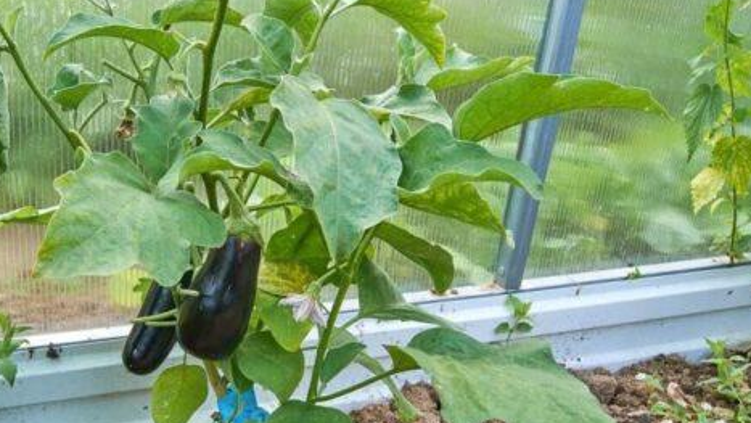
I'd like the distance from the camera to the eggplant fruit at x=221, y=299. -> 4.9 feet
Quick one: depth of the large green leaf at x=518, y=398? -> 4.9 feet
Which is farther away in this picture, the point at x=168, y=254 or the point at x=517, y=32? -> the point at x=517, y=32
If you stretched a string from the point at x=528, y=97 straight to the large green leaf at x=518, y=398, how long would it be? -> 1.1 feet
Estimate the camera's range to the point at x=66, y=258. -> 4.3 feet
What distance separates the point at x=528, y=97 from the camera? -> 4.8 feet
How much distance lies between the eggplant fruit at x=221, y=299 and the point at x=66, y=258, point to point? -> 0.8 feet
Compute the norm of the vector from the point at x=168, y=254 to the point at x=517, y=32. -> 3.8 feet
